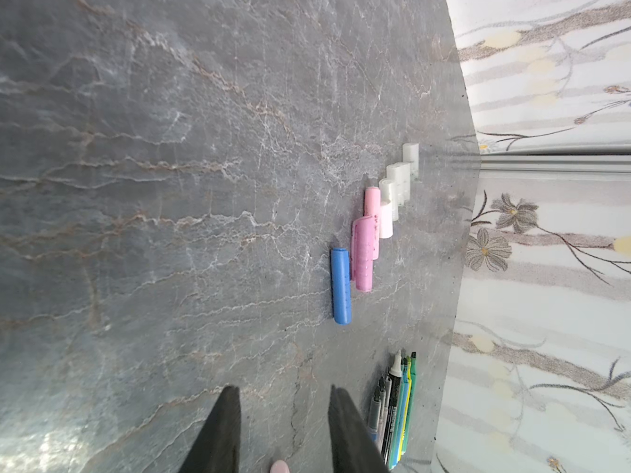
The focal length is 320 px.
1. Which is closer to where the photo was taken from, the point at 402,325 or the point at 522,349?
The point at 402,325
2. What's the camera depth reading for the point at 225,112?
Around 13.8 cm
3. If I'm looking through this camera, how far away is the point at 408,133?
Around 33.9 cm
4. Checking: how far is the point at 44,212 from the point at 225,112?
Around 7.9 cm
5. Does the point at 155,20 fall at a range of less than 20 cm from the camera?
Yes
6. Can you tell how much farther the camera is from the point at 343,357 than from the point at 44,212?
Around 19.3 cm
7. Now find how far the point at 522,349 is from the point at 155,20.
Around 88.1 cm
